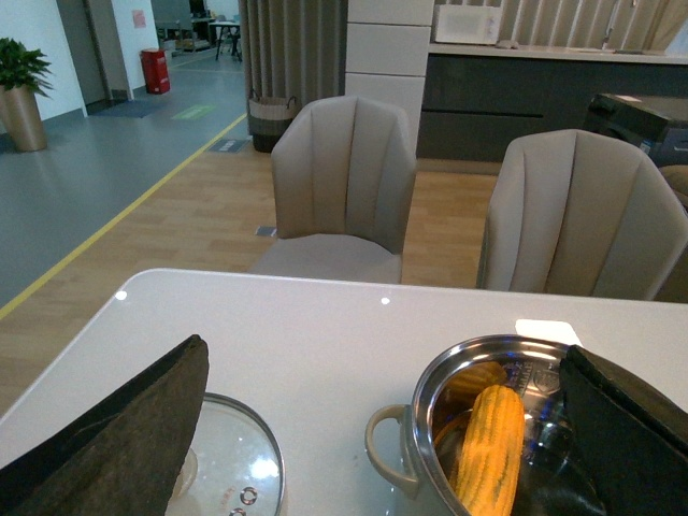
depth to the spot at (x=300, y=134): 1.40 m
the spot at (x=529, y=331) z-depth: 0.68 m
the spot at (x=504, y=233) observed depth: 1.09 m
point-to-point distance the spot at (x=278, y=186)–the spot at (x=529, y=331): 0.99 m
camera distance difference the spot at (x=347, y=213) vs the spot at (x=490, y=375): 1.14 m
